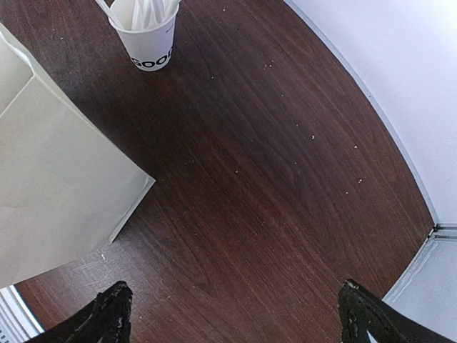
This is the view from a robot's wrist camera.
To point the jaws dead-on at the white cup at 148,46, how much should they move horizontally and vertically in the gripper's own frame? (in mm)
left: 109, then up: 123

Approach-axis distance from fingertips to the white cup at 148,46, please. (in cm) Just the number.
25

